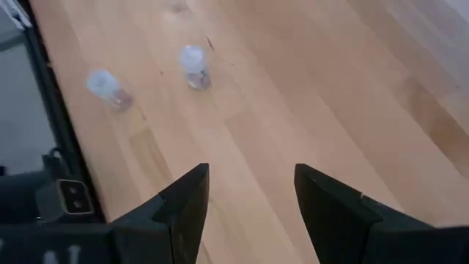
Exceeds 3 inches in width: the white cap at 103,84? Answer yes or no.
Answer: no
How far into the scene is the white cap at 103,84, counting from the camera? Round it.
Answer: 29 centimetres or so.
